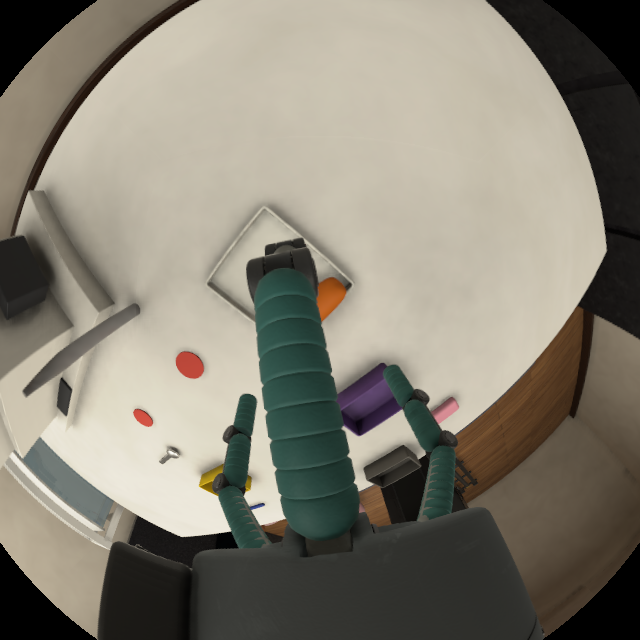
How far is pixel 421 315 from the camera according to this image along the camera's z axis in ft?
0.87

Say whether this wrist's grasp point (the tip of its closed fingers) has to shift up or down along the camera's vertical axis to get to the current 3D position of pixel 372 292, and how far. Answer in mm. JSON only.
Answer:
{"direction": "up", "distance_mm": 54}

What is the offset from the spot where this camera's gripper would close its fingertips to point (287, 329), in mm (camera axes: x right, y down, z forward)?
(0, -22, -127)

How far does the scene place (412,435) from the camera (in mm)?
350

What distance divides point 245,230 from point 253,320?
91 millimetres

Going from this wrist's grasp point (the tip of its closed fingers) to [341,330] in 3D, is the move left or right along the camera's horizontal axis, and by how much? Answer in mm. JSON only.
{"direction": "right", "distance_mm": 31}

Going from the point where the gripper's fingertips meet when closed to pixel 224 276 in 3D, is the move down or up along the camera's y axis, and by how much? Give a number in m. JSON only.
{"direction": "up", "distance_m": 0.068}

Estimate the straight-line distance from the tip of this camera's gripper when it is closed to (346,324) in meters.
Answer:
0.10

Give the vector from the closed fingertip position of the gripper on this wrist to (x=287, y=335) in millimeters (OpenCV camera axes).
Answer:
(0, -21, -128)

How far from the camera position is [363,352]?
276 millimetres

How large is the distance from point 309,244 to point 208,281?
108 millimetres

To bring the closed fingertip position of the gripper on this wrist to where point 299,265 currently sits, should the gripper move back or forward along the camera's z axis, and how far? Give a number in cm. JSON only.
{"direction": "back", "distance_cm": 11.6}

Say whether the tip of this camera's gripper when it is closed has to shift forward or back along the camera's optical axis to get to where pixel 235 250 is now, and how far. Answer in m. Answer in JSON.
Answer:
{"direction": "forward", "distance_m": 0.042}

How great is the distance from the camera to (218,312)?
24.1cm

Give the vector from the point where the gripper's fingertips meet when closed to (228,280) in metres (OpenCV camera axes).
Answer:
(-0.088, -0.064, 0.052)

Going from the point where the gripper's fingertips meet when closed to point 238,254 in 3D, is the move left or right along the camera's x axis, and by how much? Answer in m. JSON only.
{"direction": "left", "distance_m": 0.075}

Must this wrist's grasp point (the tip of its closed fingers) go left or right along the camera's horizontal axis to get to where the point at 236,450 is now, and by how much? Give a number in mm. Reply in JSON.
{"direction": "left", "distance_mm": 49}

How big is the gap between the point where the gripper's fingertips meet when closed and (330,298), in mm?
63

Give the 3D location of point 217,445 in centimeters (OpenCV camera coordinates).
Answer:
(-16.7, 20.4, 31.9)

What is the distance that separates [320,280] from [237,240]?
92 mm
